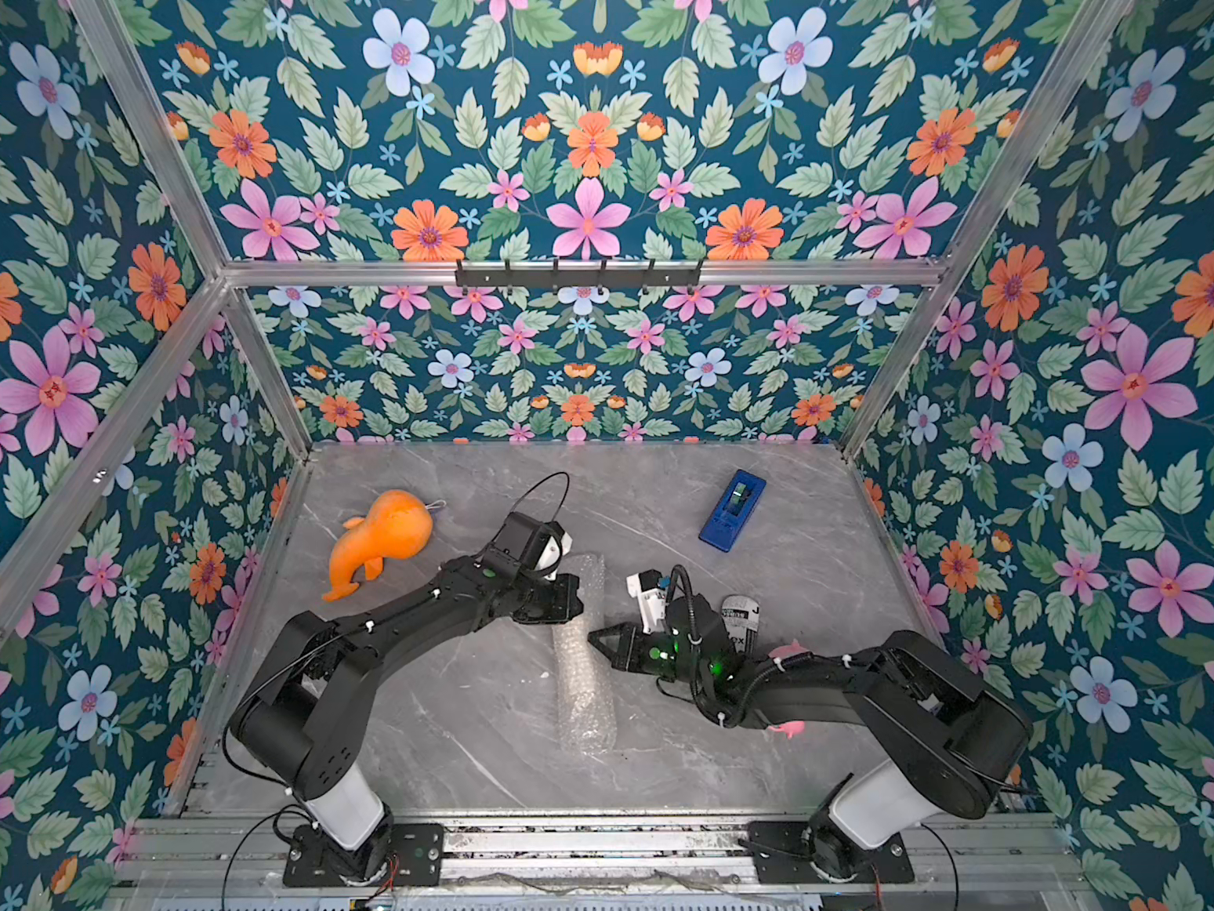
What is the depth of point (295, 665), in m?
0.47
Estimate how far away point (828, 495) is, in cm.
114.2
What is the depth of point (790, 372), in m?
1.13
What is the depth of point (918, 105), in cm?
77.6
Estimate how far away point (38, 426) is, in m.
0.64
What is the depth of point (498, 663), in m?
0.93
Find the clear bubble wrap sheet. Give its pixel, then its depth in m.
(587, 707), 0.814 m
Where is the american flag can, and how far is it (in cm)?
(741, 612), 94.1 cm
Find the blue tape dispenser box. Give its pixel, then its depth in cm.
(721, 530), 102.5 cm
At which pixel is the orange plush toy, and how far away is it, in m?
(397, 524), 0.999 m
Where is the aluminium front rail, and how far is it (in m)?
(157, 854), 0.768 m
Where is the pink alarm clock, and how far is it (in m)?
(790, 728), 0.849 m
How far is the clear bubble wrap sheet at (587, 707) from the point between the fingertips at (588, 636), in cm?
10.7
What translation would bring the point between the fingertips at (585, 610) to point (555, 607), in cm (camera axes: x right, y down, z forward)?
-4.7, -2.1, -8.9
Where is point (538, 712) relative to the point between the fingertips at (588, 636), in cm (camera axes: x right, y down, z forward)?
-7.8, 11.7, 0.1
